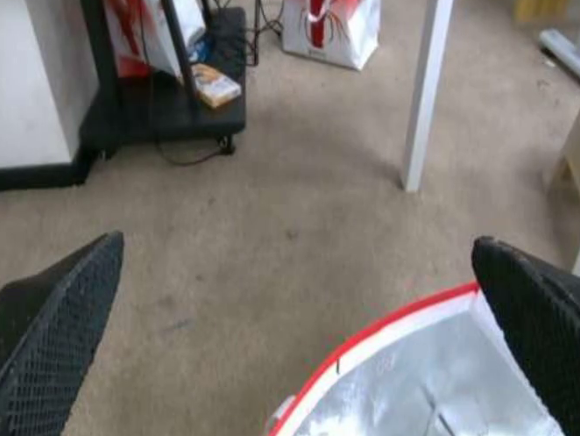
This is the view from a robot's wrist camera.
### Point to the black stand, then give the depth in inches.
(x=163, y=106), 43.4 in

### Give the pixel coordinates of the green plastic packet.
I don't see the green plastic packet anywhere in the frame.

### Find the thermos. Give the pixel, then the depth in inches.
I don't see any thermos in this image.

